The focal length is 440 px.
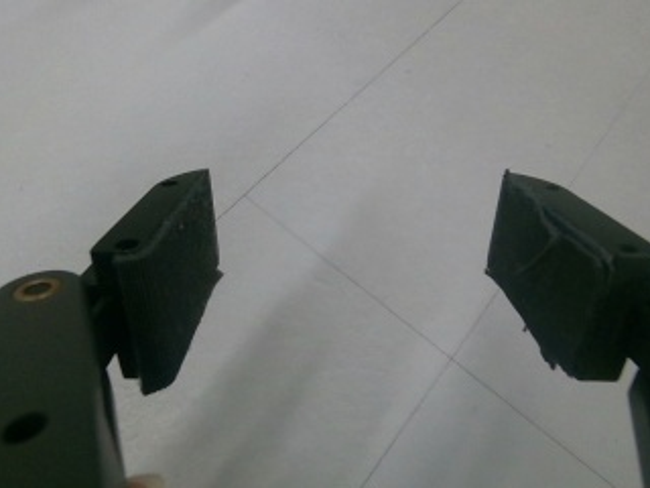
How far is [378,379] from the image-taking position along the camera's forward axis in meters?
0.138

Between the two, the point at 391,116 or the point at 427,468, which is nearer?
the point at 427,468

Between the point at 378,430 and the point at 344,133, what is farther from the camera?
the point at 344,133

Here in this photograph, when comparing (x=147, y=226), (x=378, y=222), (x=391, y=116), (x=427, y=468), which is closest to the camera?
(x=147, y=226)

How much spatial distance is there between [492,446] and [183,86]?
0.580 ft

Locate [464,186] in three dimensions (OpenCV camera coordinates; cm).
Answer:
(5.3, -2.2, 16.9)

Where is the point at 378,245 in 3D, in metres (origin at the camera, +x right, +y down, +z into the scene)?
(0.019, 0.000, 0.157)

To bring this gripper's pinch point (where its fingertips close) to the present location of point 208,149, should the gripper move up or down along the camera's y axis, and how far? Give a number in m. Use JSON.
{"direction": "up", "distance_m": 0.032}

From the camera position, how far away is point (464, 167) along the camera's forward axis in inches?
6.80

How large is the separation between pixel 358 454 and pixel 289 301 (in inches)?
2.01

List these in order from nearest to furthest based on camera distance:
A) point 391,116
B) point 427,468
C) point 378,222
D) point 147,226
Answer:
1. point 147,226
2. point 427,468
3. point 378,222
4. point 391,116

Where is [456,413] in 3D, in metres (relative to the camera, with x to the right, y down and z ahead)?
(0.040, 0.052, 0.134)

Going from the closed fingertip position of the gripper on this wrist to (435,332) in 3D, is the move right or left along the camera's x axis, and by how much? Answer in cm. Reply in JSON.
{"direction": "right", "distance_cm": 3.2}

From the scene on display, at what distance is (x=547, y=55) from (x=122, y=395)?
0.726 feet

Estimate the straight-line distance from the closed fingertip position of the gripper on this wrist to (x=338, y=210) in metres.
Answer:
0.056

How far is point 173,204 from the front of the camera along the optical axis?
0.093 m

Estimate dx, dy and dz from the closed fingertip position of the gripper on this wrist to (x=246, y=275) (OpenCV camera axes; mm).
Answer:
(-31, 15, 43)

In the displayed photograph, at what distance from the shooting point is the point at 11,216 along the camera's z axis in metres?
0.157

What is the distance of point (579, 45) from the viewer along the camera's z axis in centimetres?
20.6

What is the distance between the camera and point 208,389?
0.135 meters

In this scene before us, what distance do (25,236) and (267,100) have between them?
0.104m

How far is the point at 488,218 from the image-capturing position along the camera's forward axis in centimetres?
16.3

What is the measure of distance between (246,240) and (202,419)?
60 mm

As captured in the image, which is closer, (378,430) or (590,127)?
(378,430)

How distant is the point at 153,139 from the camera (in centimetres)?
17.4

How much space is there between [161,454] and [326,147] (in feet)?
0.394

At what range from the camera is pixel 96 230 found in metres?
0.156
